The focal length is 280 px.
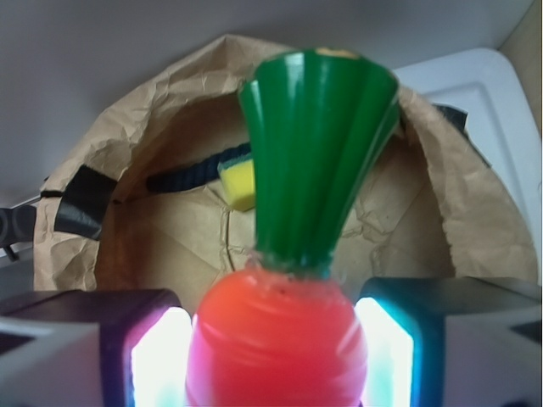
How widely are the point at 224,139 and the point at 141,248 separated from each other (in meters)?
0.111

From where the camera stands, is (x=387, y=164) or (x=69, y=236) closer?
(x=69, y=236)

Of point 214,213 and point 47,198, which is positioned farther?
point 214,213

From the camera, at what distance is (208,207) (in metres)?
0.215

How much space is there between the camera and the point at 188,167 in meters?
0.211

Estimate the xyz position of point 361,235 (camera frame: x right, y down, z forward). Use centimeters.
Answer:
(7.3, 2.0, 19.8)

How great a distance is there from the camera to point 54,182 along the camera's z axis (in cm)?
14.0

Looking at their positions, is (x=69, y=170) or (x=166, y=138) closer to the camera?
(x=69, y=170)

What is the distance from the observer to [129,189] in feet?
0.711

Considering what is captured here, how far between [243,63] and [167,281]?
0.555 ft

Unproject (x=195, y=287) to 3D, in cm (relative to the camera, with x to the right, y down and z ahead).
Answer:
(-4.9, 6.3, 21.8)

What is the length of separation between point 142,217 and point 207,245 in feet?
0.195

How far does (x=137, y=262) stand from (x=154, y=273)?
18 mm

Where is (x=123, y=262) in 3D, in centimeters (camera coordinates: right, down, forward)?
(-11.0, 4.5, 22.6)

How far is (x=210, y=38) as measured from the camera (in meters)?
0.161

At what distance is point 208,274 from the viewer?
216 millimetres

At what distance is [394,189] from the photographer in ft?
0.635

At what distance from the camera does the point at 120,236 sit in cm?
22.6

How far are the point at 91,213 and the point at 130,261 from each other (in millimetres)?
99

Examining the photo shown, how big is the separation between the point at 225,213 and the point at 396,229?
0.123m

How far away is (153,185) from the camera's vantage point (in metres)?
0.215
